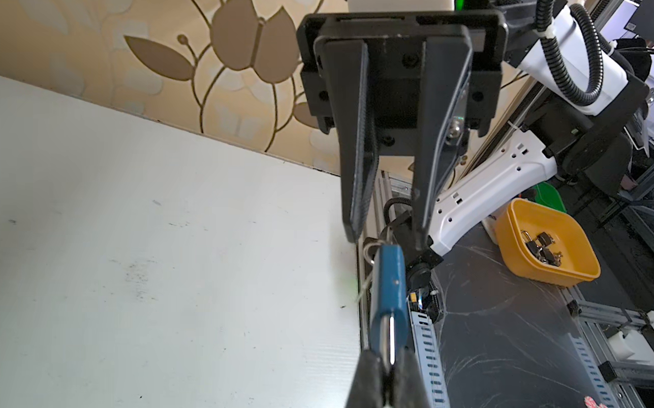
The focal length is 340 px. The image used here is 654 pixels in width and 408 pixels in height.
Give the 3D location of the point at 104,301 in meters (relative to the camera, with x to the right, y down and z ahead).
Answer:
(-0.245, 0.101, 0.449)

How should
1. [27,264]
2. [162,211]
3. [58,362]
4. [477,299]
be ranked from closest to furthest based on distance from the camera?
[58,362] → [27,264] → [162,211] → [477,299]

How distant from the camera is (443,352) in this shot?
0.53 m

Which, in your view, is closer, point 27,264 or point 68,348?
point 68,348

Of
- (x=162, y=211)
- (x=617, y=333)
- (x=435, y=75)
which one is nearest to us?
(x=435, y=75)

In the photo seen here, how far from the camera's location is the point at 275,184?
657 millimetres

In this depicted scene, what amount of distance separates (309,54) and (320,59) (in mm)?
15

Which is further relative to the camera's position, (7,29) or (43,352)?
(7,29)

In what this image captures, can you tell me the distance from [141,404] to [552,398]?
581mm

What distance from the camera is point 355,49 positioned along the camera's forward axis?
14.3cm

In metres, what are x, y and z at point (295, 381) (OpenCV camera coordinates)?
(-0.033, 0.202, 0.446)

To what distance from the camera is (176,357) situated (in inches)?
16.96

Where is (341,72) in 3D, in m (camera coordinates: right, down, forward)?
(0.007, -0.053, 0.144)

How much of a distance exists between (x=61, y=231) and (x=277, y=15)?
1.390ft

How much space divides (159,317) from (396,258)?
16.40 inches

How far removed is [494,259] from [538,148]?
38.8 centimetres

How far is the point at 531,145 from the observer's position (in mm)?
394

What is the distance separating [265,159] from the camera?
692mm

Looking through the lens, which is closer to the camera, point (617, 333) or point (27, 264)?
point (27, 264)

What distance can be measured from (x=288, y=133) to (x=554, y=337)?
0.67 metres

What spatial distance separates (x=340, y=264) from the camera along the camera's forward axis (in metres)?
0.58

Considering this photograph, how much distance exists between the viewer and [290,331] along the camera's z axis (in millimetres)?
484

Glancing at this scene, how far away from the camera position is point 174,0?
1.960ft
